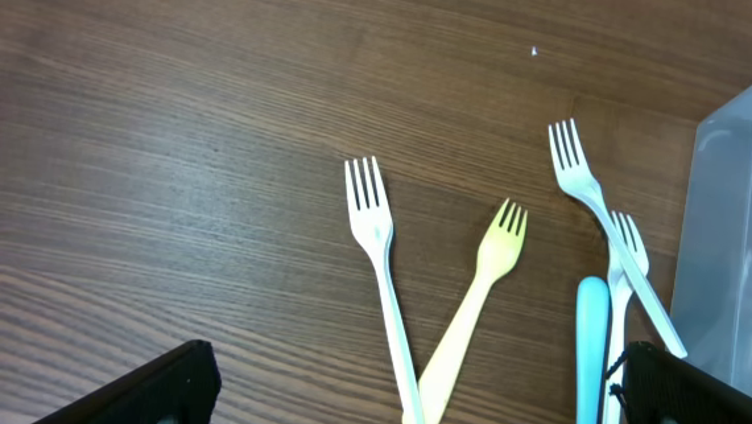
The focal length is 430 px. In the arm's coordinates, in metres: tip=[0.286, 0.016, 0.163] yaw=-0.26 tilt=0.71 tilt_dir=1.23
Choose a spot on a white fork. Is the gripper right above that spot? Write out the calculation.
White fork: at (383, 275)
Going straight down, the gripper lands at: (401, 336)
Offset right in the image ~ -0.012 m
Offset up in the image ~ 0.037 m
Image right, in the arm's axes = (cos(yaw), sin(yaw)) = (cos(-0.26), sin(-0.26)) = (0.966, -0.257)
Image up, in the arm's axes = (-sin(yaw), cos(yaw)) = (0.257, 0.966)
Move = offset right * image right + offset up * image up = -0.012 * (0.966, -0.257) + 0.037 * (0.257, 0.966) = (-0.002, 0.039) m
Goal = tip + move = (0.286, 0.016) + (-0.002, 0.039) = (0.284, 0.055) m
Distance to move = sqrt((-0.002)**2 + 0.039**2) = 0.039 m
Lined up (within 0.02 m)? 0.039 >= 0.02, so no
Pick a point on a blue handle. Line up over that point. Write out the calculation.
Blue handle: at (590, 354)
Going straight down, the gripper lands at: (401, 336)
Offset right in the image ~ 0.120 m
Offset up in the image ~ -0.011 m
Image right, in the arm's axes = (cos(yaw), sin(yaw)) = (cos(-0.26), sin(-0.26)) = (0.966, -0.257)
Image up, in the arm's axes = (-sin(yaw), cos(yaw)) = (0.257, 0.966)
Move = offset right * image right + offset up * image up = 0.120 * (0.966, -0.257) + (-0.011) * (0.257, 0.966) = (0.113, -0.041) m
Goal = tip + move = (0.286, 0.016) + (0.113, -0.041) = (0.399, -0.025) m
Distance to move = sqrt(0.113**2 + (-0.041)**2) = 0.120 m
Lined up before moving (within 0.02 m)? 0.120 >= 0.02, so no
